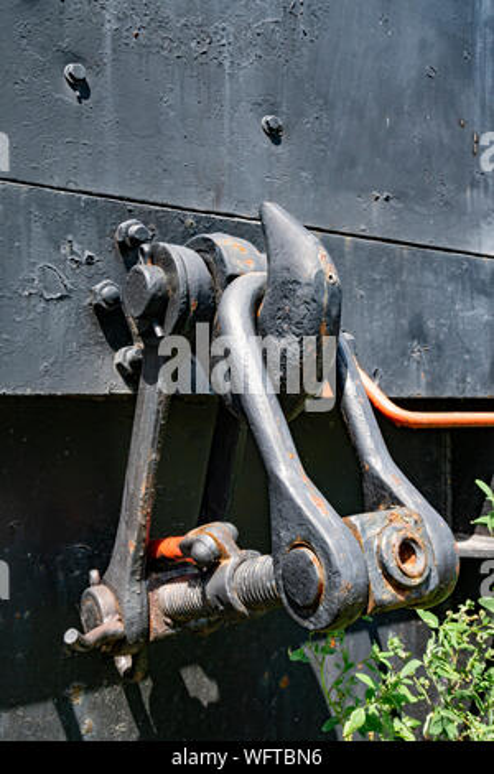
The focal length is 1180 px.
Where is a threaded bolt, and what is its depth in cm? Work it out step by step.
Position in the image: (244, 588)
Endpoints: (160, 606), (274, 578)
Size in pixels = √((274 - 160)² + (606 - 578)²) = 117 px
Physical size ≈ 12.3 cm
Distance from the camera = focal length · physical size / size in pixels = 1180 · 12.3 / 117 = 124.1 cm
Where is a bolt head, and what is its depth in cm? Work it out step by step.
Position in the image: (302, 578)
Endpoints: (298, 545), (305, 610)
Size in pixels = √((305 - 298)² + (610 - 545)²) = 65 px
Physical size ≈ 6.2 cm
Distance from the camera = focal length · physical size / size in pixels = 1180 · 6.2 / 65 = 112.6 cm
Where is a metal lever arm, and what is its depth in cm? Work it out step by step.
Position in the image: (293, 496)
Endpoints: (231, 285), (336, 624)
Size in pixels = √((336 - 231)² + (624 - 285)²) = 355 px
Physical size ≈ 34.4 cm
Distance from the camera = focal length · physical size / size in pixels = 1180 · 34.4 / 355 = 114.3 cm
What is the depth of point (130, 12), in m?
1.426
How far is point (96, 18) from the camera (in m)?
1.393
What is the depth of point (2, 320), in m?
1.314
